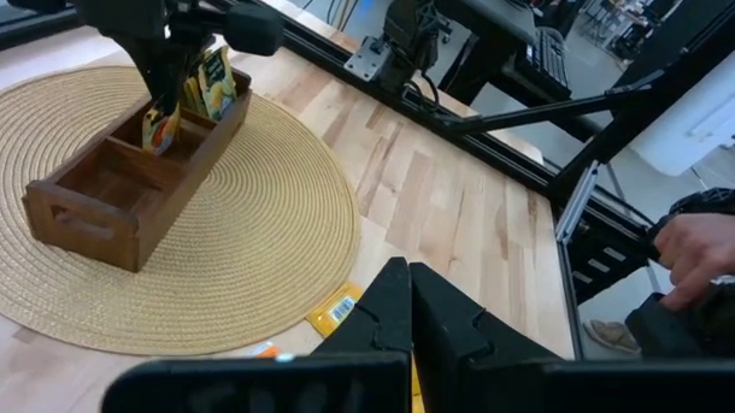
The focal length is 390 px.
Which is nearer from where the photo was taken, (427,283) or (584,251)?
(427,283)

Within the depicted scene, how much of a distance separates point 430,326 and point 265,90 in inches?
21.31

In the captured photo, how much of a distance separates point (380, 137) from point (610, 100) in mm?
356

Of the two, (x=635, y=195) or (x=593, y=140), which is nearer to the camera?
(x=593, y=140)

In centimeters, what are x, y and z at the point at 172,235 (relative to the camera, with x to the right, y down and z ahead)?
(-17.4, 2.6, 35.2)

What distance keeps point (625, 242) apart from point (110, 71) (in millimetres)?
849

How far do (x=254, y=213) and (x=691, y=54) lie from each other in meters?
0.606

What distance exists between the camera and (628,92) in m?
0.568

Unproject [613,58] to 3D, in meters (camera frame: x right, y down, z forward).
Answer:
(3.172, -1.909, 4.915)

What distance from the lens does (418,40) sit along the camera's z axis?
1.985 ft

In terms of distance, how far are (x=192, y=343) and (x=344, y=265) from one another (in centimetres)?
16.2

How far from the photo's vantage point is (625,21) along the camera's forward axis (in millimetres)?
4790

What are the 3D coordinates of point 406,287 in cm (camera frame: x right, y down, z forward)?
(0.9, 1.8, 8.6)

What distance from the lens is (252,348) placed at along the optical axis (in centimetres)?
31.7

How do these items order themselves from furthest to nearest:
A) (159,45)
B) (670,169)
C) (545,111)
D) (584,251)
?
(670,169) → (584,251) → (545,111) → (159,45)

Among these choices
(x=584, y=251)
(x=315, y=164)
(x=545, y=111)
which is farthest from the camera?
(x=584, y=251)

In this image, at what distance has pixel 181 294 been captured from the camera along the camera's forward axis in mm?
322

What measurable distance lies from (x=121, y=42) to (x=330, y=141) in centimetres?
28.0

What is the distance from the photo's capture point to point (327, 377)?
36mm

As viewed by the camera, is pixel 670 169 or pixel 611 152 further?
pixel 670 169

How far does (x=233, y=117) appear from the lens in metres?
0.421

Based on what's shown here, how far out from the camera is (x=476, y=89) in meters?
0.996

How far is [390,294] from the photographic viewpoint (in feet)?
0.269
